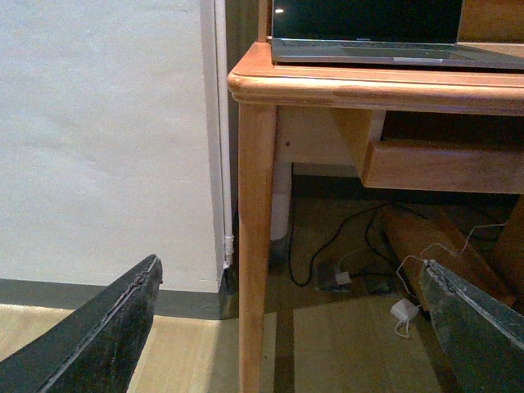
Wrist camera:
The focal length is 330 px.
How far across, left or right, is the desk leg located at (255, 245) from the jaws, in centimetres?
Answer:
left 1.6 cm
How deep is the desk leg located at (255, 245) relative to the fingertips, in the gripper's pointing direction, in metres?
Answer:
0.263 m
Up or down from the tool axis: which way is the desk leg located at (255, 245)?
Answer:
down
